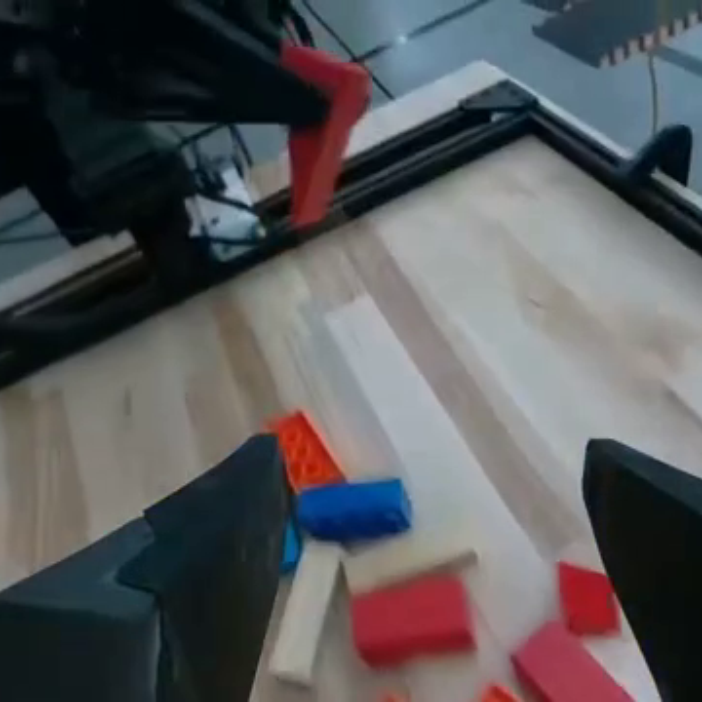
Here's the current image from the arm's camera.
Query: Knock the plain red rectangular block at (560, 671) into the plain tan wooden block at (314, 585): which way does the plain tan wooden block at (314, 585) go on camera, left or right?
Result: left
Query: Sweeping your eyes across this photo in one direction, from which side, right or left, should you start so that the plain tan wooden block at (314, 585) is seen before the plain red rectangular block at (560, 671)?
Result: left
